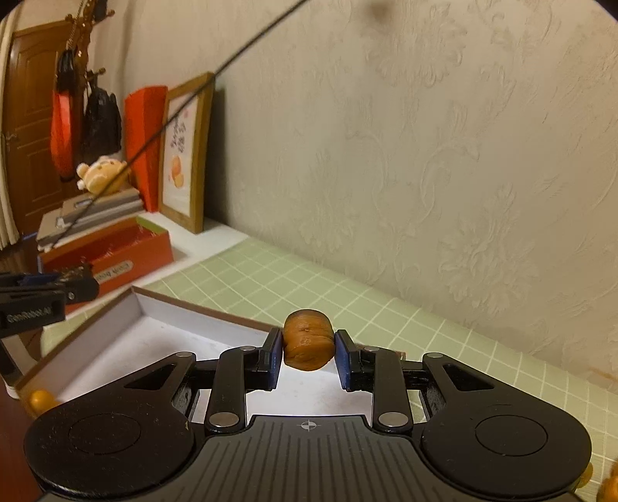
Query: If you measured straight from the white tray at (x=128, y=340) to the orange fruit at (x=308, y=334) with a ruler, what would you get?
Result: Approximately 28.1cm
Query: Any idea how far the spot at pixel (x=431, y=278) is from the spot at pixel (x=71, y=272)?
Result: Approximately 40.9cm
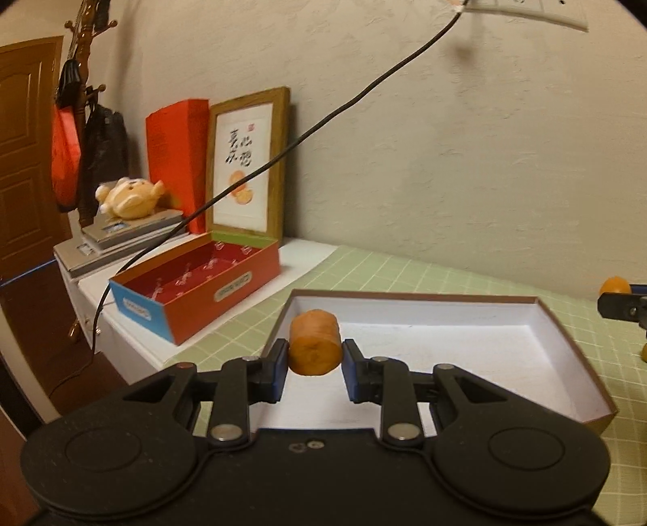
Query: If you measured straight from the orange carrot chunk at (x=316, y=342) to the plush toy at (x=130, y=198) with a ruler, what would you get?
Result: Approximately 75.8cm
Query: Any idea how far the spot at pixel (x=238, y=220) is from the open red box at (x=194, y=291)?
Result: Approximately 36.7cm
